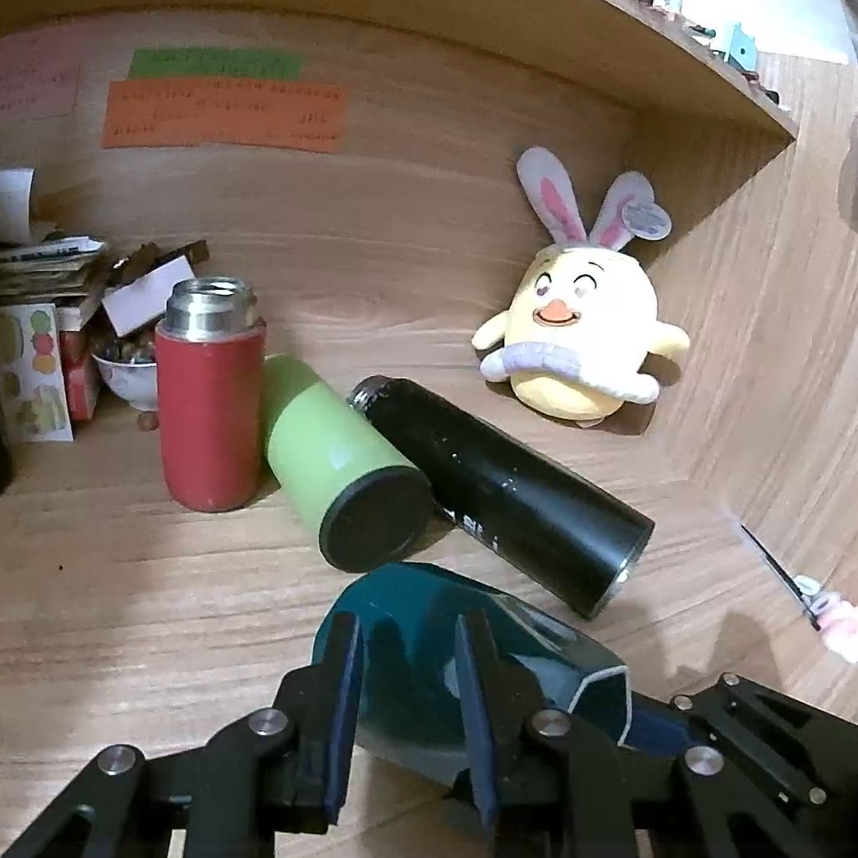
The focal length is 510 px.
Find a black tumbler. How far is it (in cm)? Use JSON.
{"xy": [573, 537], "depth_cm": 24.6}
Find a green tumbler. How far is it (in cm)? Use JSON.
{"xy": [359, 497], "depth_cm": 23.3}
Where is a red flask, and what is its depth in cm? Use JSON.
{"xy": [208, 337], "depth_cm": 22.3}
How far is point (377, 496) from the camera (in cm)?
24.0
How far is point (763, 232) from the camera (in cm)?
31.9
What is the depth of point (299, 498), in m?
0.260
